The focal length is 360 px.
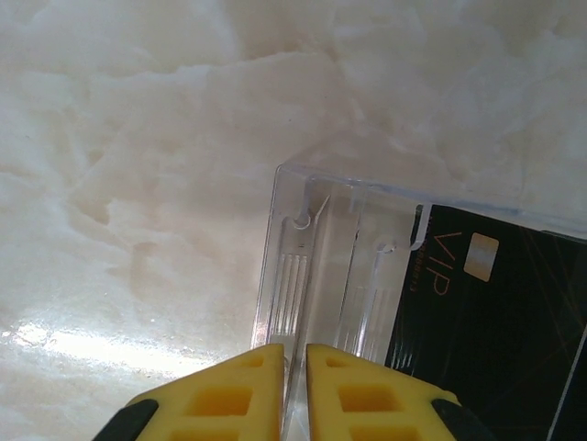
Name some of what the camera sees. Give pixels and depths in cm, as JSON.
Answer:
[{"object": "rack", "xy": [310, 249], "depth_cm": 13.7}, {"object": "black card", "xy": [500, 317], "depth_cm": 8.4}]

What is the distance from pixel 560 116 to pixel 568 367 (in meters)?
0.113

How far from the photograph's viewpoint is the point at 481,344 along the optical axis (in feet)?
0.290

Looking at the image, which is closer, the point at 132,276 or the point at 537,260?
the point at 537,260

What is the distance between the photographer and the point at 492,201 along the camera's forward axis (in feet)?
0.475

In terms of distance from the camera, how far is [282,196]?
0.431ft

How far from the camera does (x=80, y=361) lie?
13.5 cm

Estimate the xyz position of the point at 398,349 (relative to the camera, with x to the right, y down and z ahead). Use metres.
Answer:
(0.035, 0.041, 0.119)

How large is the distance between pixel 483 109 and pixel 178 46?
112mm

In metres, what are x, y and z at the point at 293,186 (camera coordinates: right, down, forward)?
(0.000, -0.014, 0.131)

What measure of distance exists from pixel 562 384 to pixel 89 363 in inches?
5.81

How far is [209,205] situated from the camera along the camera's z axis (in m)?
0.129

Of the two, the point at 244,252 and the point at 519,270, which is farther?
the point at 244,252

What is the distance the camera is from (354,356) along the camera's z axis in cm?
8.1

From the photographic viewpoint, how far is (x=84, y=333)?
13.3cm

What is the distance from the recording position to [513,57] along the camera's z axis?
133 millimetres

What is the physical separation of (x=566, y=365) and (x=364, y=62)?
0.344ft

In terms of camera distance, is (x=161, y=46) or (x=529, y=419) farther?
(x=161, y=46)
